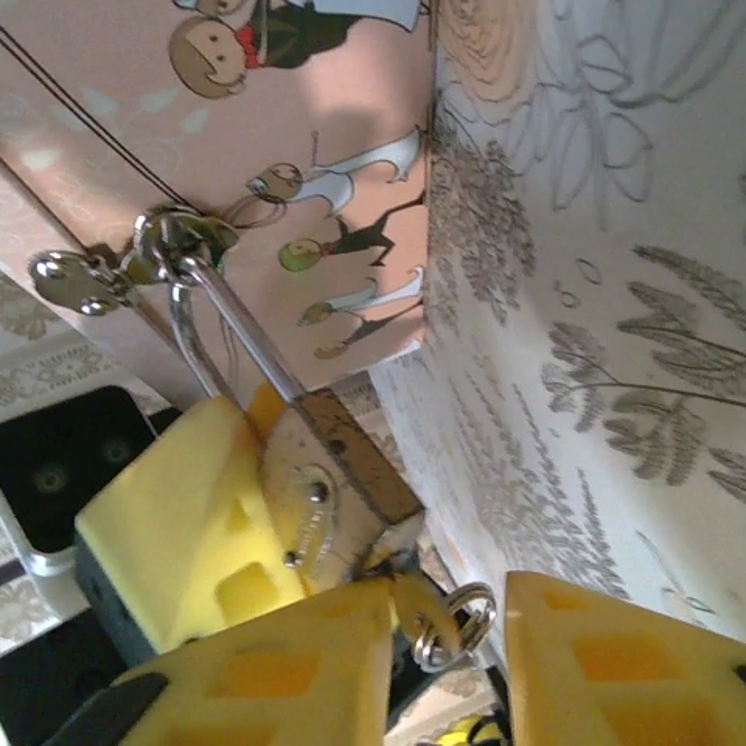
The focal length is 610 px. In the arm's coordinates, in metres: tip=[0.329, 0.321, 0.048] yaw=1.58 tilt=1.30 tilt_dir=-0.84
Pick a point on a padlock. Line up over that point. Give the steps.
Padlock: pixel (345, 473)
Going straight down, the gripper lands at: (644, 521)
Offset right in the image ≈ -0.020 m
Offset up in the image ≈ 0.016 m
Image right, in the arm's axes = (cos(yaw), sin(yaw)) = (cos(1.58), sin(1.58)) = (-0.009, 1.000)
Image up, in the arm's axes = (-sin(yaw), cos(yaw)) = (-1.000, -0.009)
Move = offset right × image right + offset up × image up = -0.020 × (-0.009, 1.000) + 0.016 × (-1.000, -0.009) = (-0.016, -0.020) m
New position = tip + move = (0.329, 0.321) + (-0.016, -0.020) = (0.313, 0.301) m
Length of the move = √((-0.016)² + (-0.020)²) = 0.026 m
Lined up to begin with (within 0.02 m)? 0.026 ≥ 0.02, so no
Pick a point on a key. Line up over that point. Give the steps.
Key: pixel (404, 594)
Going straight down, the gripper lands at: (644, 521)
Offset right in the image ≈ -0.003 m
Offset up in the image ≈ 0.007 m (as if seen from straight overhead; perspective puts the point's pixel below the landing spot)
Image right, in the arm's axes = (cos(yaw), sin(yaw)) = (cos(1.58), sin(1.58)) = (-0.009, 1.000)
Image up, in the arm's axes = (-sin(yaw), cos(yaw)) = (-1.000, -0.009)
Move = offset right × image right + offset up × image up = -0.003 × (-0.009, 1.000) + 0.007 × (-1.000, -0.009) = (-0.007, -0.003) m
New position = tip + move = (0.329, 0.321) + (-0.007, -0.003) = (0.322, 0.318) m
Length of the move = √((-0.007)² + (-0.003)²) = 0.008 m
Lined up to begin with (within 0.02 m)? 0.008 < 0.02, so yes
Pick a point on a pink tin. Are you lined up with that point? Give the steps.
Pink tin: pixel (62, 140)
Going straight down, the gripper lands at: (644, 521)
Offset right in the image ≈ -0.079 m
Offset up in the image ≈ 0.033 m
Image right, in the arm's axes = (cos(yaw), sin(yaw)) = (cos(1.58), sin(1.58)) = (-0.009, 1.000)
Image up, in the arm's axes = (-sin(yaw), cos(yaw)) = (-1.000, -0.009)
Move = offset right × image right + offset up × image up = -0.079 × (-0.009, 1.000) + 0.033 × (-1.000, -0.009) = (-0.032, -0.079) m
New position = tip + move = (0.329, 0.321) + (-0.032, -0.079) = (0.297, 0.242) m
Length of the move = √((-0.032)² + (-0.079)²) = 0.085 m
Lined up (within 0.02 m)? 0.085 ≥ 0.02, so no
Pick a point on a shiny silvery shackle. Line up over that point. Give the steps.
Shiny silvery shackle: pixel (241, 334)
Going straight down, the gripper lands at: (644, 521)
Offset right in the image ≈ -0.052 m
Offset up in the image ≈ 0.008 m
Image right, in the arm's axes = (cos(yaw), sin(yaw)) = (cos(1.58), sin(1.58)) = (-0.009, 1.000)
Image up, in the arm's axes = (-sin(yaw), cos(yaw)) = (-1.000, -0.009)
Move = offset right × image right + offset up × image up = -0.052 × (-0.009, 1.000) + 0.008 × (-1.000, -0.009) = (-0.008, -0.052) m
New position = tip + move = (0.329, 0.321) + (-0.008, -0.052) = (0.321, 0.269) m
Length of the move = √((-0.008)² + (-0.052)²) = 0.053 m
Lined up to begin with (within 0.02 m)? 0.053 ≥ 0.02, so no
